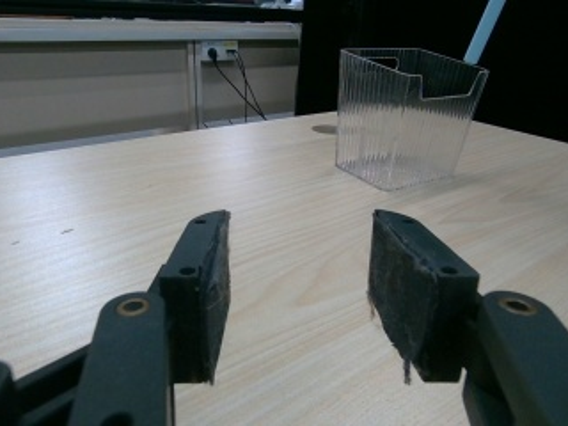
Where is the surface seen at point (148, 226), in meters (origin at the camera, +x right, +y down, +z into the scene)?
(-0.100, 0.010, 0.278)

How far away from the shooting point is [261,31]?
1.58m

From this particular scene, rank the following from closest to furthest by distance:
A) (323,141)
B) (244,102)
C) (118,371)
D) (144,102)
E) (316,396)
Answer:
(118,371) < (316,396) < (323,141) < (144,102) < (244,102)

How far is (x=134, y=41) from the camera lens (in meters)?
1.37

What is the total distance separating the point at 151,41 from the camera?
140.5 cm

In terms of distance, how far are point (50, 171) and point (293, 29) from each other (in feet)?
4.93

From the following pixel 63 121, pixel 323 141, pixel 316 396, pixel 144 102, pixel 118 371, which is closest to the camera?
pixel 118 371

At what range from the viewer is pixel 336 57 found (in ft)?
4.59

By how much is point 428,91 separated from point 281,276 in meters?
0.28

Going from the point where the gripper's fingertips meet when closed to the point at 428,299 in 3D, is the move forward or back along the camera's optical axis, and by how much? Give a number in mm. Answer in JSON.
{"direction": "back", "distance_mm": 41}

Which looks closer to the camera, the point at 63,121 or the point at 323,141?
the point at 323,141

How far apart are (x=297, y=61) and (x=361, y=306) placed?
5.742 ft

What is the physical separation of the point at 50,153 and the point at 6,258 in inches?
8.42

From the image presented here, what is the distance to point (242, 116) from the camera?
1.77 metres

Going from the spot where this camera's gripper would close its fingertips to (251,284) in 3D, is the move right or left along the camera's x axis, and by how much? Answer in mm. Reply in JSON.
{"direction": "left", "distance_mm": 26}

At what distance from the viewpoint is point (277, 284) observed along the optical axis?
0.746ft

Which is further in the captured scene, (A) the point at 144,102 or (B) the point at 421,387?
(A) the point at 144,102

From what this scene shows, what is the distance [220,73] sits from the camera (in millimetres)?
1614

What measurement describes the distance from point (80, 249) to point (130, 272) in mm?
46

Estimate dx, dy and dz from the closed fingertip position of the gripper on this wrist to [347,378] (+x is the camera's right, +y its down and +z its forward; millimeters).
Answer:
(22, 67, 58)

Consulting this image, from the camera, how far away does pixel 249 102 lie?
5.701 feet

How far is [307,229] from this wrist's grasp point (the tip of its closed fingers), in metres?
0.17

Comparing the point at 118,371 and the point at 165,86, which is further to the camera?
the point at 165,86

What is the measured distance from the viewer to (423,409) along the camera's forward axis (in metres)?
0.16

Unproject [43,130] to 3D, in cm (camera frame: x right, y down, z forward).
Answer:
(-86.2, -29.6, 133.3)

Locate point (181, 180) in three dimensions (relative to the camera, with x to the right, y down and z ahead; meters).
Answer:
(-0.096, -0.031, 0.359)

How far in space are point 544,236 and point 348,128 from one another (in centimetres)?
18.4
